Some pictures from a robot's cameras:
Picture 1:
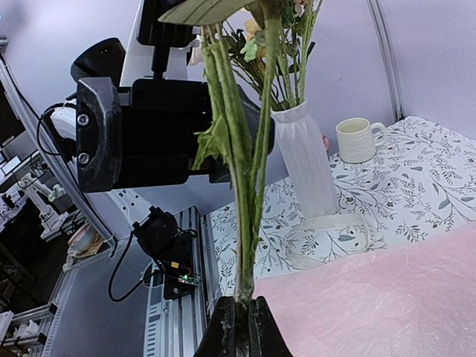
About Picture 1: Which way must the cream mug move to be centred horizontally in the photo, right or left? left
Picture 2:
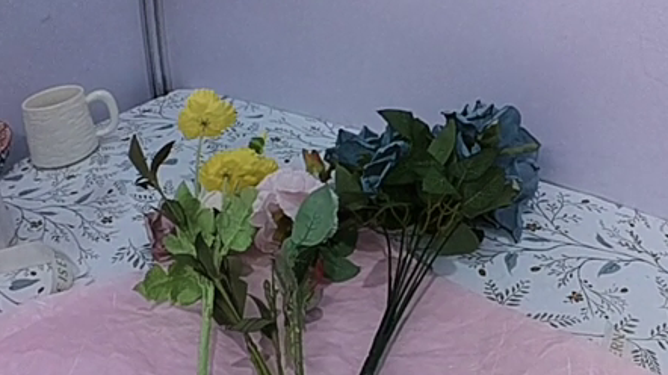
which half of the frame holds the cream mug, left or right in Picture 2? left
